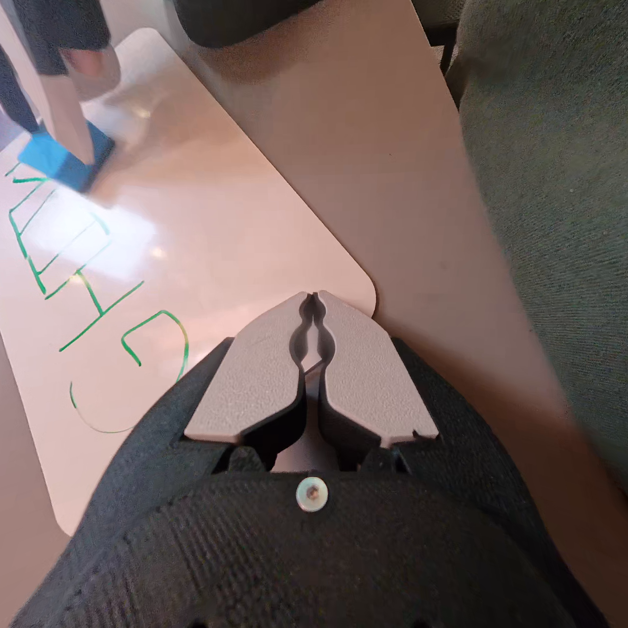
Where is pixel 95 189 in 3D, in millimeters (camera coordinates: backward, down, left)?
(-204, -96, 169)

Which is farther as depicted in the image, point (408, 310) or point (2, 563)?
point (2, 563)

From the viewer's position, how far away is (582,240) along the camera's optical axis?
0.298 ft

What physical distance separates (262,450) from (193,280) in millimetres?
131

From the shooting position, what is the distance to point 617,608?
0.10m

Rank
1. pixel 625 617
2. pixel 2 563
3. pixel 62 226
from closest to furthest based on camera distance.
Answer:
pixel 625 617 → pixel 2 563 → pixel 62 226

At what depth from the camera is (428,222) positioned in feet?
0.47

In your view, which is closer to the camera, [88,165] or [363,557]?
[363,557]

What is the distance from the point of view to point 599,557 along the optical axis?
104 millimetres

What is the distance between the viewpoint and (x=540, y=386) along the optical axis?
11.9 cm

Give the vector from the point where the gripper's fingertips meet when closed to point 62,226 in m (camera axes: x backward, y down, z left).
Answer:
(-0.059, -0.059, 0.194)

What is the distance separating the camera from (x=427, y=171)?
14.9 centimetres

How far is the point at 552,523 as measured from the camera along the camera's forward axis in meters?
0.11

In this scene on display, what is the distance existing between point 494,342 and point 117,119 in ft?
1.02

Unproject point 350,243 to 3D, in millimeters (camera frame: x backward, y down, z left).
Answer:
(-151, -41, -21)

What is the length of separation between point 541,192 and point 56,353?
0.943ft

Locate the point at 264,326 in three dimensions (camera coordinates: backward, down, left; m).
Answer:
(-0.101, 0.005, 0.019)

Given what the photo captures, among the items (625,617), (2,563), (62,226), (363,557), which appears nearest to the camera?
(363,557)

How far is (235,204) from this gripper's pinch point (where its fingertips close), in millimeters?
86

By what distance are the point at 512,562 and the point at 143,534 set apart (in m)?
0.06

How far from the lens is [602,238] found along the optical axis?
8.4 cm

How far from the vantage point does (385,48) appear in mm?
170

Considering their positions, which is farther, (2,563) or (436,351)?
(2,563)

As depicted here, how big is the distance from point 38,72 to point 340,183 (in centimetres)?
16.9

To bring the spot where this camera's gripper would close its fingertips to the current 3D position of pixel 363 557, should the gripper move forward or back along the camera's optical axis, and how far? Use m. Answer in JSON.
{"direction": "back", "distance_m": 0.102}

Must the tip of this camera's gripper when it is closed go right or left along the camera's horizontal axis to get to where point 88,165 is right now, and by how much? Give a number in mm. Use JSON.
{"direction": "left", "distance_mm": 162}

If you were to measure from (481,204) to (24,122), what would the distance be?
30.6cm
